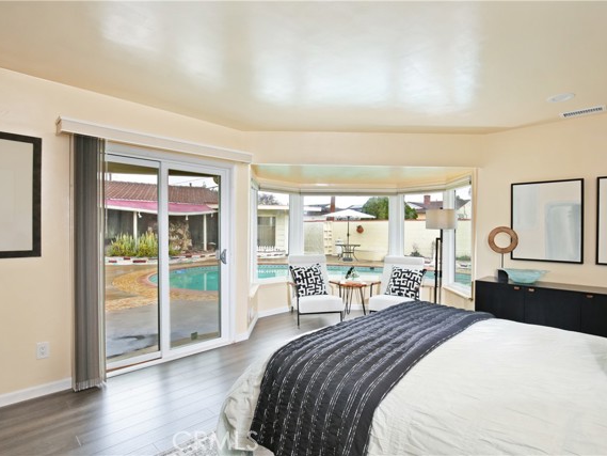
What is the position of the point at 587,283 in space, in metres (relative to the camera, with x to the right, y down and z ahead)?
(2.83, 0.55, 3.26)

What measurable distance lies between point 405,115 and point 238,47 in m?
1.88

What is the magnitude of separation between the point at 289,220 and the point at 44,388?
3.73 meters

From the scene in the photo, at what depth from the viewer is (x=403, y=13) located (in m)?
1.74

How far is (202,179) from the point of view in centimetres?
384

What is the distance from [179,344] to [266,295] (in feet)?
5.76

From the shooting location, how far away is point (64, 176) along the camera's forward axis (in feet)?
9.47

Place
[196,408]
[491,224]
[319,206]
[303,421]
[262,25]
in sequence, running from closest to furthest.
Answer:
[303,421], [262,25], [196,408], [491,224], [319,206]

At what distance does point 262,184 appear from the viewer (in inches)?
209

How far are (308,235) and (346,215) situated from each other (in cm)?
73

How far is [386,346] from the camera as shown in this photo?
188cm

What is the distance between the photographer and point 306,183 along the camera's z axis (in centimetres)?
570

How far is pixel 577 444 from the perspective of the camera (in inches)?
42.2

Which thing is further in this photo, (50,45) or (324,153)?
(324,153)

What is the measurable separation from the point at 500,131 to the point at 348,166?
5.92 ft

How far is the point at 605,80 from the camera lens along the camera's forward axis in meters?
2.46

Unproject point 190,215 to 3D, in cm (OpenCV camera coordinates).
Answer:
(-122, -14, 375)

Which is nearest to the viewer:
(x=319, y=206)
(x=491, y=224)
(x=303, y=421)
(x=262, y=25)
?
(x=303, y=421)

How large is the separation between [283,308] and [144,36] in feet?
13.8

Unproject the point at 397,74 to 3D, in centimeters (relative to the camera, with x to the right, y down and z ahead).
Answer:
(68, -111, 242)

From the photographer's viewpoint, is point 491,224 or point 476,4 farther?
point 491,224

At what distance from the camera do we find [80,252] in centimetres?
285

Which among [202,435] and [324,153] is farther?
[324,153]
